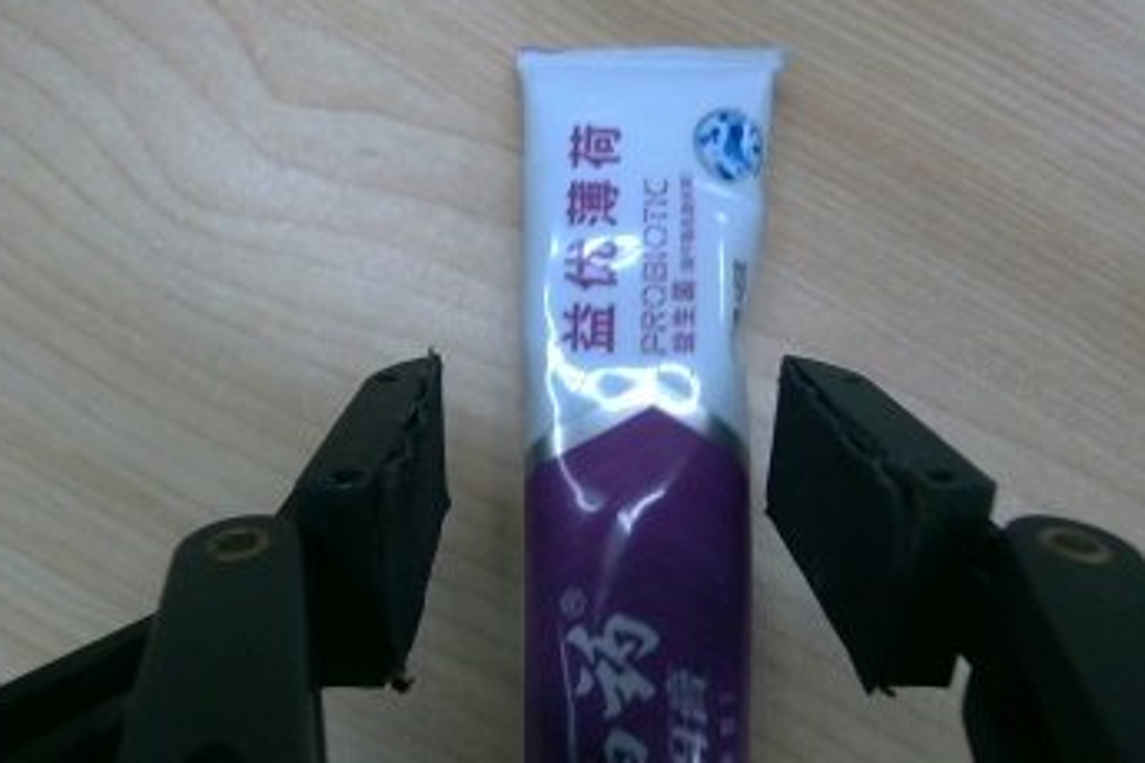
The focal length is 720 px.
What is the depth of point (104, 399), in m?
0.13
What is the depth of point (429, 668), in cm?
12.0
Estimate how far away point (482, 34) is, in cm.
13.5
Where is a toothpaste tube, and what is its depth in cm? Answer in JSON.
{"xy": [645, 117], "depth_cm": 11.8}
